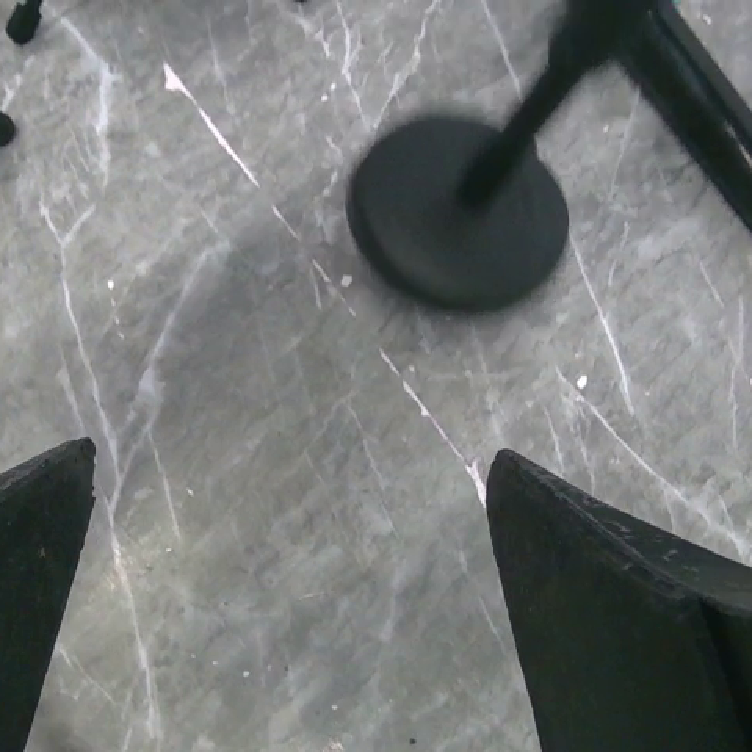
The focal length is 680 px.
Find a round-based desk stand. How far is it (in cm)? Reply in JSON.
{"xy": [467, 254], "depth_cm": 31.4}
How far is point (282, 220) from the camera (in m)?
0.385
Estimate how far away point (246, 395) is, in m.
0.354
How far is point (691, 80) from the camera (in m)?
0.402
